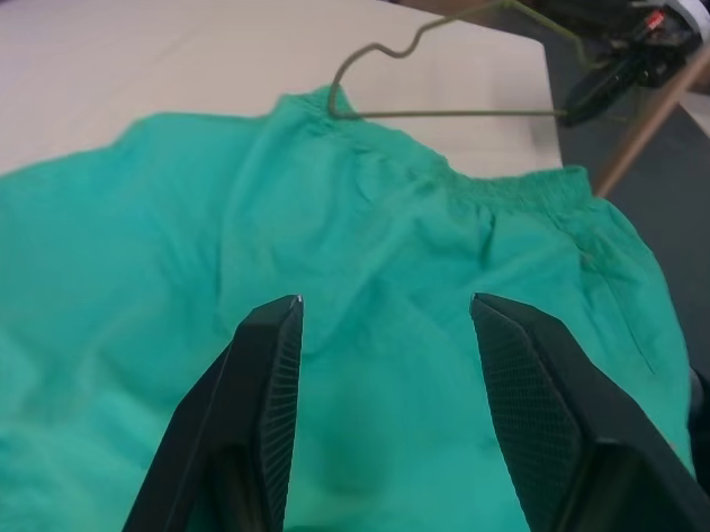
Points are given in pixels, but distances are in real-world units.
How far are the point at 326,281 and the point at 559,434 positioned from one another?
16.9 cm

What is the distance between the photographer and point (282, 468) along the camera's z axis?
7.5cm

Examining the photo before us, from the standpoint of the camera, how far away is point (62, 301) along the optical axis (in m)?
0.205

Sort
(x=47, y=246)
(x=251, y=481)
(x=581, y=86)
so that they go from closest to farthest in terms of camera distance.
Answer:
(x=251, y=481) < (x=47, y=246) < (x=581, y=86)

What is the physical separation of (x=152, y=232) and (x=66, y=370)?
86mm

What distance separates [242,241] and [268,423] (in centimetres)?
17.8

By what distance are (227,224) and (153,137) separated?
98 mm

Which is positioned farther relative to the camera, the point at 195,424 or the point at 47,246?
the point at 47,246

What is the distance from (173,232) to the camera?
243mm

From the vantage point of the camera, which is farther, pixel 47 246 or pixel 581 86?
pixel 581 86

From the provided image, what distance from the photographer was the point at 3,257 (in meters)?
0.218

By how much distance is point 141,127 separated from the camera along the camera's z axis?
291mm

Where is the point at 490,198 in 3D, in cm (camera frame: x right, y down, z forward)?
(9.1, -4.5, 29.8)

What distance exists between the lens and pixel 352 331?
0.706 ft

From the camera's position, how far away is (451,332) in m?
0.228

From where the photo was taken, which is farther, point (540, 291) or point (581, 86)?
point (581, 86)

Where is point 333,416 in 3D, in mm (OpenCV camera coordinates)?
(-9, 65, 189)

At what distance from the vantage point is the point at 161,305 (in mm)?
211

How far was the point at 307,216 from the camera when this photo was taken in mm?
251

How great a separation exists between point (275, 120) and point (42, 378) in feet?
0.633

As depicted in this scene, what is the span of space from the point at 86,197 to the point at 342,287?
0.516 feet

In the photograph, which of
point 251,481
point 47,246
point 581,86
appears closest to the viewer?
point 251,481

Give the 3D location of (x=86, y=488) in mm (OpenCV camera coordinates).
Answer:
(-96, 80, 156)
